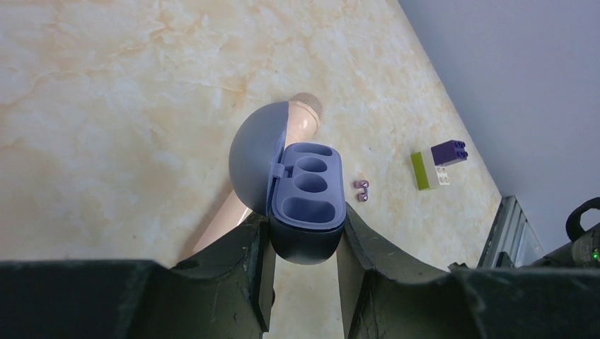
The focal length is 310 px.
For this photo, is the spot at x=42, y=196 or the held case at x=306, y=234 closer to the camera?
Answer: the held case at x=306, y=234
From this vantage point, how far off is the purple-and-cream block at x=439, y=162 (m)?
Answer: roughly 0.491 m
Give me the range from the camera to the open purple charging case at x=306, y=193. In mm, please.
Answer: roughly 113 mm
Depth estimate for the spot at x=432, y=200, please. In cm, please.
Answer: roughly 53.4 cm
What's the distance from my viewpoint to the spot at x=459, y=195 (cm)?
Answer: roughly 60.3 cm
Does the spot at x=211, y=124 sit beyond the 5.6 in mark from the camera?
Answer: yes
